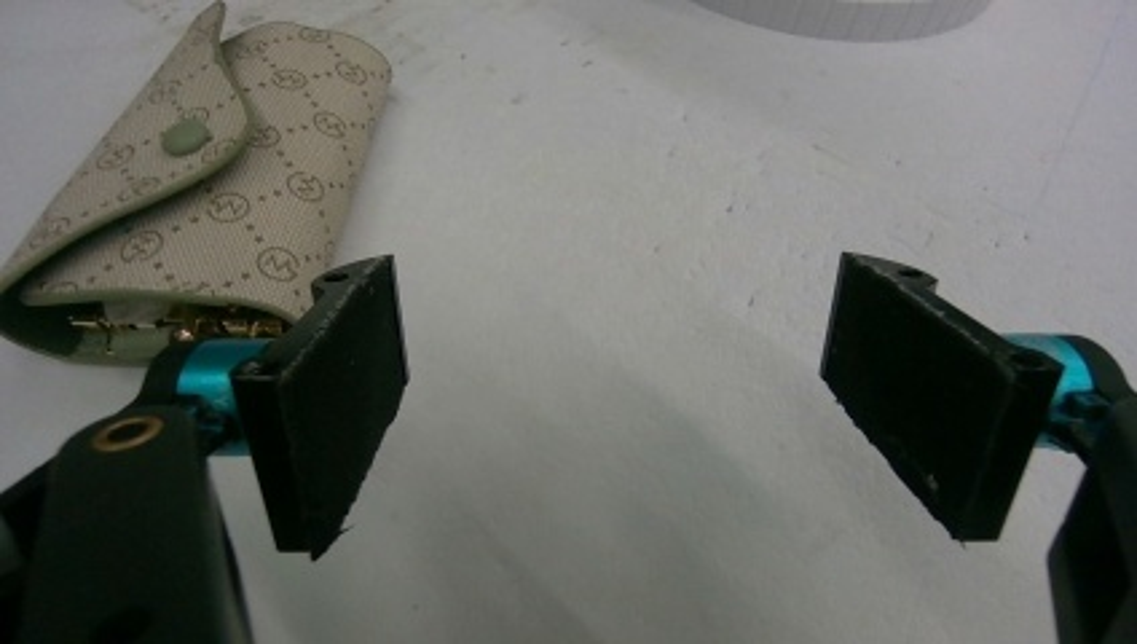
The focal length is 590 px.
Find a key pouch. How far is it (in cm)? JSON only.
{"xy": [175, 248], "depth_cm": 12.0}
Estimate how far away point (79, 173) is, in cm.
13.1
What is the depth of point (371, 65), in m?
0.17
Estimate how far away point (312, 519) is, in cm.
7.3
